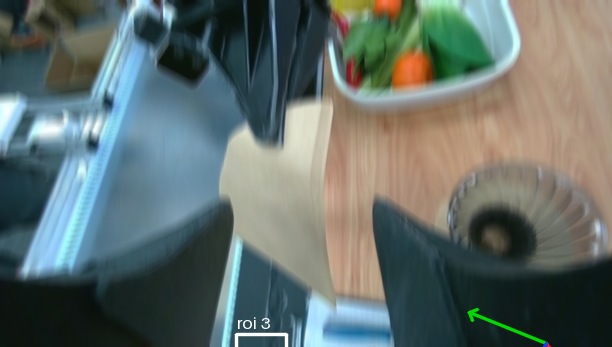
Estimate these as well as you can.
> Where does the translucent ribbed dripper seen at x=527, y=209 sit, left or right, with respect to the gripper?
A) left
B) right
B)
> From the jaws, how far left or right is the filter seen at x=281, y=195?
0.5 centimetres left.
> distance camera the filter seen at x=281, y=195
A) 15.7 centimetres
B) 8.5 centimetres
A)
